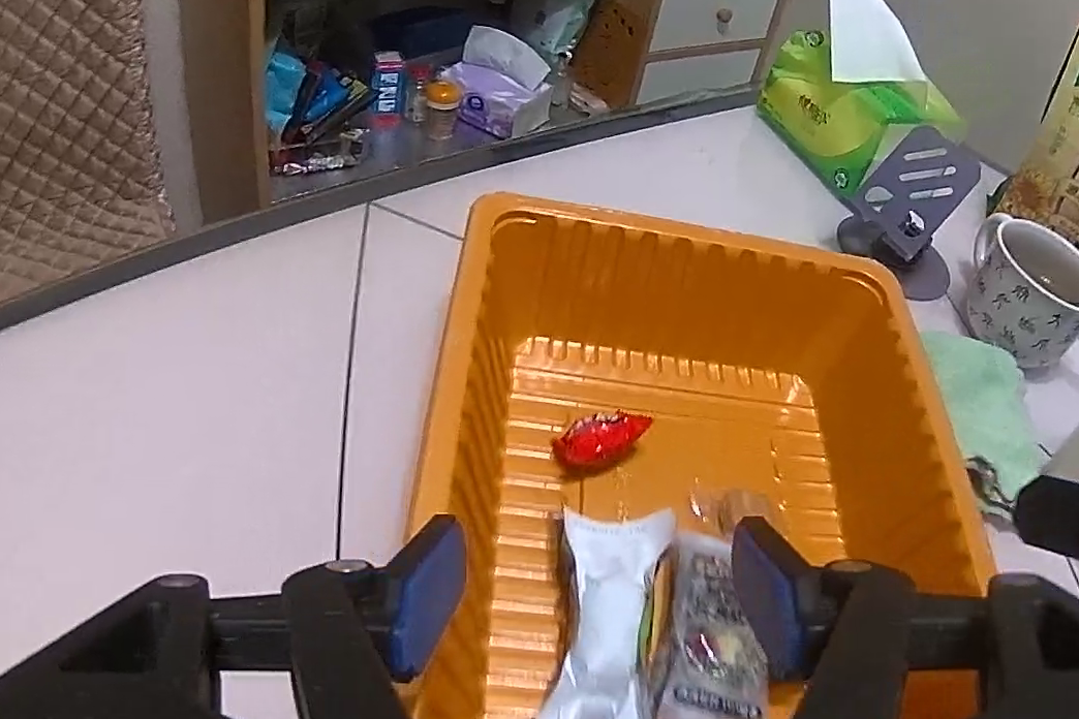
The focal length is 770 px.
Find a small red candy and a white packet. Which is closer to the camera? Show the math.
Small red candy: at (602, 438), depth ≈ 32.5 cm
White packet: at (596, 694), depth ≈ 24.1 cm
Compare the depths: 24.1 < 32.5
Closer: white packet
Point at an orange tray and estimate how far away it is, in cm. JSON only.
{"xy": [779, 368], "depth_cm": 39.9}
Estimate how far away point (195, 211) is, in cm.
119.9
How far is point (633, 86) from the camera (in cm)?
113.8
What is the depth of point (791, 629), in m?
0.103
